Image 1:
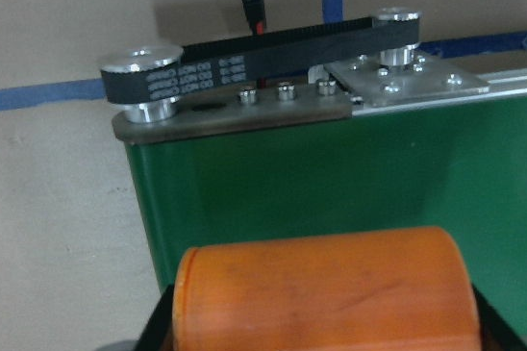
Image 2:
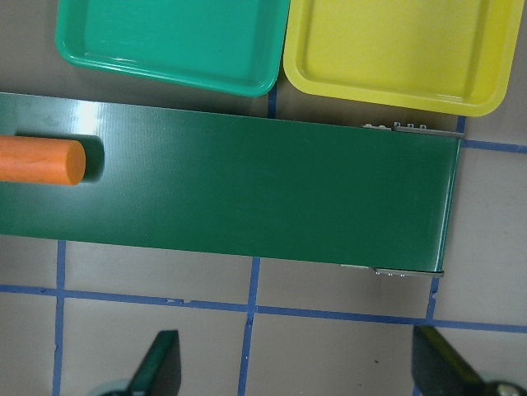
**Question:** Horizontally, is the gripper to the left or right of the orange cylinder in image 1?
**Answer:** left

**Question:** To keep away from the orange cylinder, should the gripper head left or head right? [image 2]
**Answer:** right

